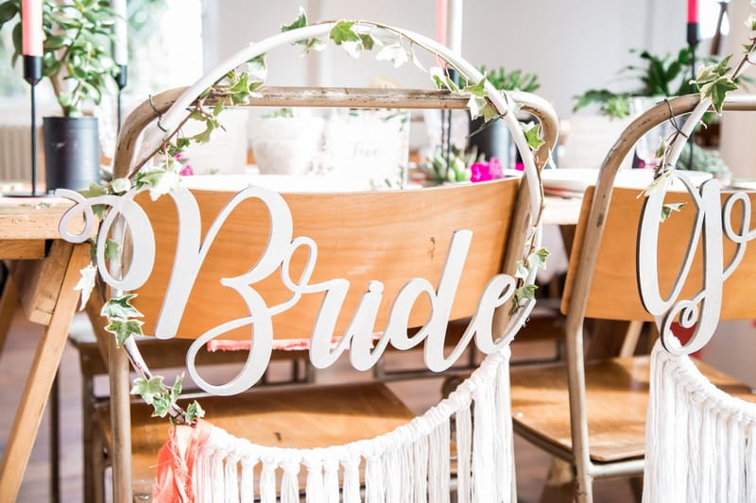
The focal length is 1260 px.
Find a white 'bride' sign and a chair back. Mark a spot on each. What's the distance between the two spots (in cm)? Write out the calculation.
White 'bride' sign: at (302, 285), depth ≈ 117.0 cm
Chair back: at (341, 252), depth ≈ 120.5 cm
Offset across the image ≈ 4.6 cm
Depth offset = 120.5 - 117.0 = 3.5 cm
Total distance = sqrt(offset across the image^2 + depth offset^2) = sqrt(4.6^2 + 3.5^2) = 5.8 cm
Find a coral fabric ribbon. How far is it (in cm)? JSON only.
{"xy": [179, 462], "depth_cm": 119.9}
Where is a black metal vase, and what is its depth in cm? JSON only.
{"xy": [71, 152], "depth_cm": 167.9}
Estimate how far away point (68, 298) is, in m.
1.438
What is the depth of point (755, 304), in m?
1.418
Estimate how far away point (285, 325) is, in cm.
123.0
